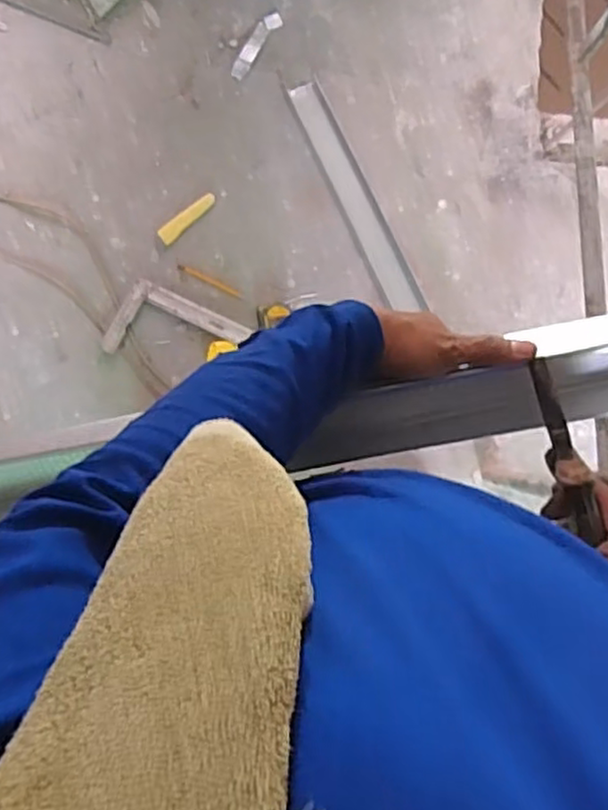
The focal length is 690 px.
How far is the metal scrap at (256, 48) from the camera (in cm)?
145.0
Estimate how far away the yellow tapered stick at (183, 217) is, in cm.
135.7
